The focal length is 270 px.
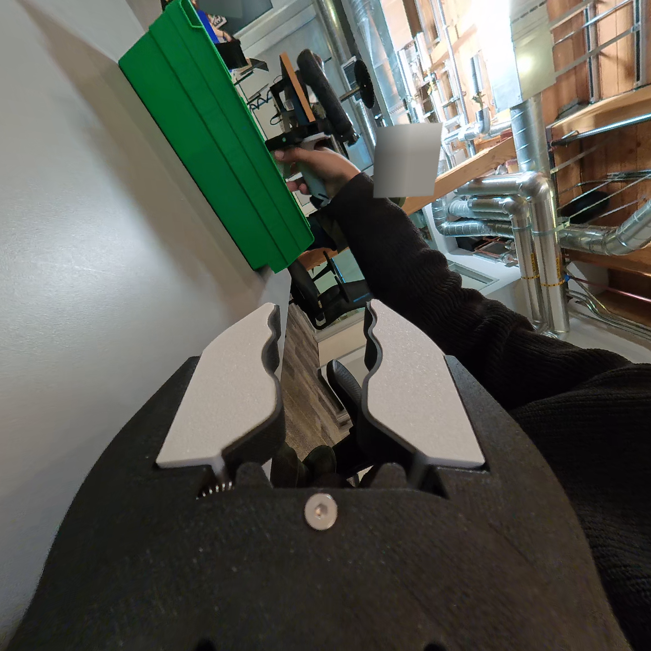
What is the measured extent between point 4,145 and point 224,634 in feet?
0.674

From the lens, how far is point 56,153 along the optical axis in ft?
0.506

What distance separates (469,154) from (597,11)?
1.419m

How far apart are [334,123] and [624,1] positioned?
3.178 meters

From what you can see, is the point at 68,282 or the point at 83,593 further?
the point at 68,282

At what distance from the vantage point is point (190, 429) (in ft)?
0.226

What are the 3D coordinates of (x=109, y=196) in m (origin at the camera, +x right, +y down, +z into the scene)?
(-0.142, -0.085, 0.180)

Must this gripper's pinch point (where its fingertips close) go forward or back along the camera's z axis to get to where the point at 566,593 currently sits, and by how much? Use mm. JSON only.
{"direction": "back", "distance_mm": 101}

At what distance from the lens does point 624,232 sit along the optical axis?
186.0 cm

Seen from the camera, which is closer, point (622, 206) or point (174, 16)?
point (174, 16)

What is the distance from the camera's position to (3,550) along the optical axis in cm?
7.1

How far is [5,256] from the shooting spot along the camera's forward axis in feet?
0.344

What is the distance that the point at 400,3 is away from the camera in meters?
3.482

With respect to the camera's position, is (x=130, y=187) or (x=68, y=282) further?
(x=130, y=187)

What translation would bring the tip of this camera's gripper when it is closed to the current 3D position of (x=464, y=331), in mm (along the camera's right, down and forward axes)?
(221, 20, 288)

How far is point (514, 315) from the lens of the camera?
447 millimetres

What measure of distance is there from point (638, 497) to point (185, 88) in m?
0.566

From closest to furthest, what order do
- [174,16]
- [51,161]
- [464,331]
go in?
[51,161] < [174,16] < [464,331]

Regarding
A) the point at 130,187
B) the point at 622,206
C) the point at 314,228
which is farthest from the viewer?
the point at 622,206

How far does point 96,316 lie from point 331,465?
362mm

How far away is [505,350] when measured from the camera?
41.2 centimetres

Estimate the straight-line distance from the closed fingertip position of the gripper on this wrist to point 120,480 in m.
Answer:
0.105

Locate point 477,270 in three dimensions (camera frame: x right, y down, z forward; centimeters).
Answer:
(197.8, -71.1, 354.4)

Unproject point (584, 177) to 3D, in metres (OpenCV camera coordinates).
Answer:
(2.609, -1.495, 2.753)

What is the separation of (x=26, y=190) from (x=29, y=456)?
0.396 feet

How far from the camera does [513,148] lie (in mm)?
2644

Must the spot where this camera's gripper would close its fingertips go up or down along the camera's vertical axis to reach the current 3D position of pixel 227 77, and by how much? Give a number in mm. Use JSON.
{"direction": "up", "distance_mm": 263}
